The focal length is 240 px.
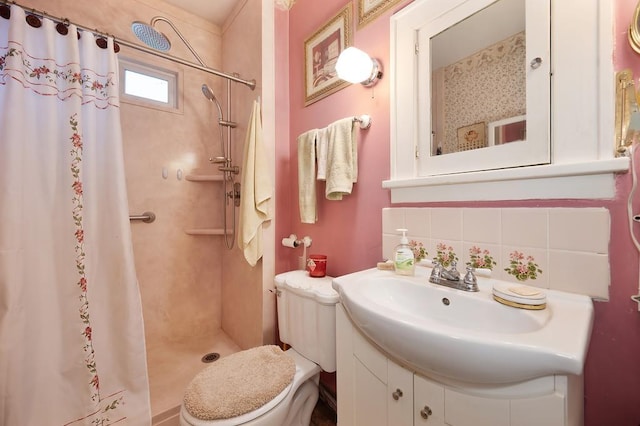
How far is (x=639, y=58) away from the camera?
1.82 feet

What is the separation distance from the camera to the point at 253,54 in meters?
1.53

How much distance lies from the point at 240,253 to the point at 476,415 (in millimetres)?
1523

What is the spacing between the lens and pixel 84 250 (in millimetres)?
1042

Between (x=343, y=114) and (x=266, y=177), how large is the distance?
0.53 m

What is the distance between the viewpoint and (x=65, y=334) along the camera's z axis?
1.02m

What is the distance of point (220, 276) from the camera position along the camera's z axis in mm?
2053

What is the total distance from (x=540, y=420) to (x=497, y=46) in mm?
990

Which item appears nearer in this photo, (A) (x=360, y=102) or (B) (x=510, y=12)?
(B) (x=510, y=12)

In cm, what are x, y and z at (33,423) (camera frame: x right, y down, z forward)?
(-112, 83, 95)

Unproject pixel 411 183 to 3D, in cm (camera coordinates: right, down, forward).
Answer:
(35, -11, 93)

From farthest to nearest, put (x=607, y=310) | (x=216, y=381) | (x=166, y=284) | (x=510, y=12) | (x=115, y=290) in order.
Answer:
(x=166, y=284) → (x=115, y=290) → (x=216, y=381) → (x=510, y=12) → (x=607, y=310)

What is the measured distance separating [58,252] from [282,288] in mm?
951

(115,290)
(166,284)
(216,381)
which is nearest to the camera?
(216,381)

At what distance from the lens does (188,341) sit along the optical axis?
187 cm

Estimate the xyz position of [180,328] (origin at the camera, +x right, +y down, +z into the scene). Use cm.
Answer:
(-107, 89, 187)

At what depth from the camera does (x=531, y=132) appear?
2.30ft

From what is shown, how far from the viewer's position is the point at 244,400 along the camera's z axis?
812 mm

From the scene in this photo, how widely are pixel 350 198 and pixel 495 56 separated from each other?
0.73 m

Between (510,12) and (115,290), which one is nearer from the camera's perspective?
(510,12)

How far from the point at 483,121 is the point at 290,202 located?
109 cm

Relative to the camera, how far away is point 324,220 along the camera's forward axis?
4.40 ft
